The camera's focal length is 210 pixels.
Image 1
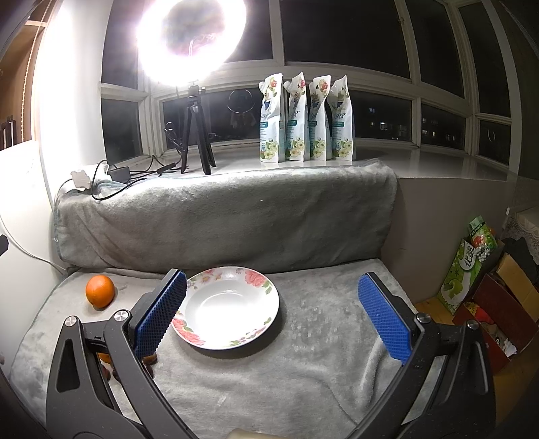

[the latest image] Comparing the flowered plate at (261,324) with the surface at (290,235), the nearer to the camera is the flowered plate at (261,324).
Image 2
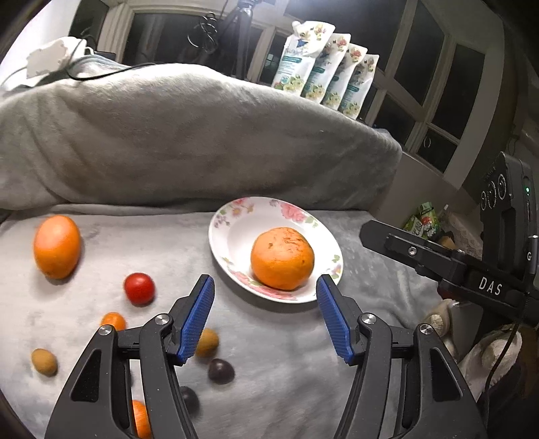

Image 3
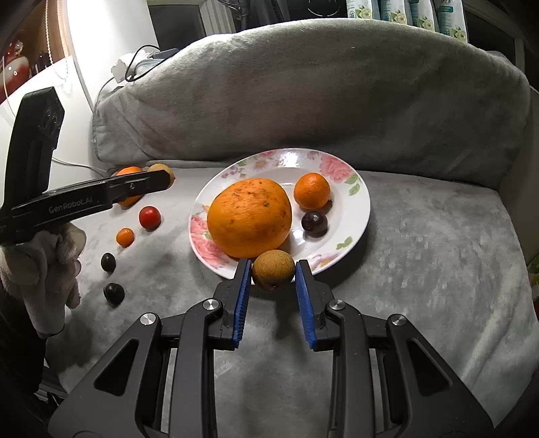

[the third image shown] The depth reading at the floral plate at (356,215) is 16.8 centimeters.
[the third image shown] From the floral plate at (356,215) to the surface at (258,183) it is 8.9 centimeters.
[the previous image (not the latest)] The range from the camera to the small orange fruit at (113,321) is 13.0 centimeters.
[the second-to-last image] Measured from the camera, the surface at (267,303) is 21.8 centimeters away.
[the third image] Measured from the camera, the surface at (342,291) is 14.7 centimeters away.
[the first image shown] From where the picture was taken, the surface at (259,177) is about 34.6 centimeters away.
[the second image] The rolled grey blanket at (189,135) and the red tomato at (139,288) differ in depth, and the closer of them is the red tomato.
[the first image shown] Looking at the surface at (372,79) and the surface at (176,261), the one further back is the surface at (372,79).
